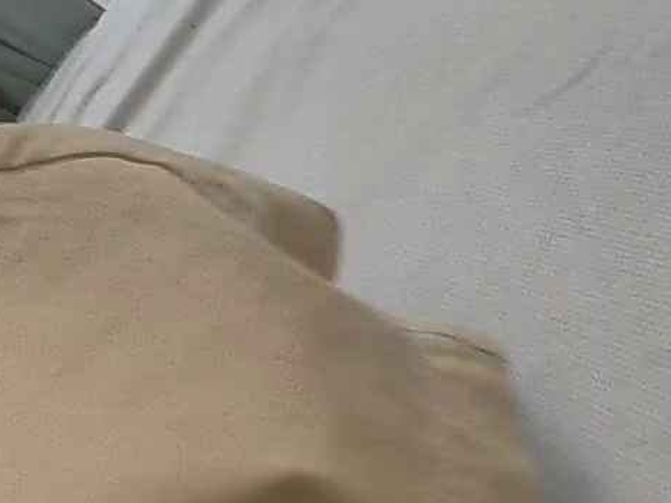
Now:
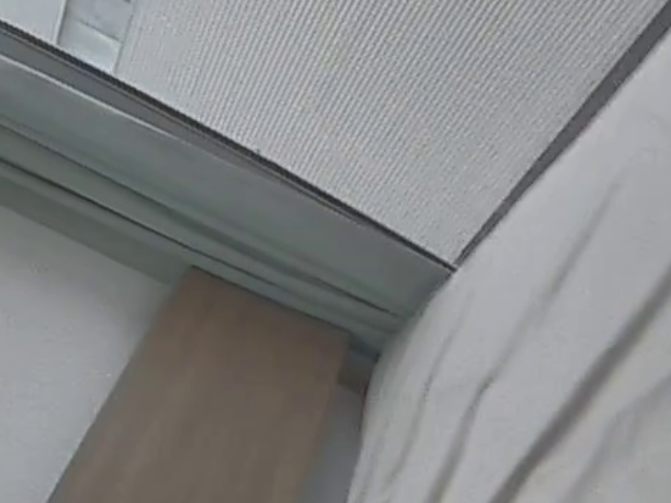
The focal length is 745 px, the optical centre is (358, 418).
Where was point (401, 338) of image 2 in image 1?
[45, 84]
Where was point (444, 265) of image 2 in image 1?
[101, 9]
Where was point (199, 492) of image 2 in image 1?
out of view
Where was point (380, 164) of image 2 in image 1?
out of view
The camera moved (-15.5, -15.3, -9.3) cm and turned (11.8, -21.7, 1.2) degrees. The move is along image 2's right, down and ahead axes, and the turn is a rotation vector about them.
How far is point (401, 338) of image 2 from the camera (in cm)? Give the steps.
Same point in image 1: (45, 84)
Lens distortion: too large to triangulate
Estimated depth ≈ 157.0 cm
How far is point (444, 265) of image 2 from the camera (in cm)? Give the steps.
Same point in image 1: (101, 9)
Lens distortion: too large to triangulate
Estimated depth ≈ 151.7 cm
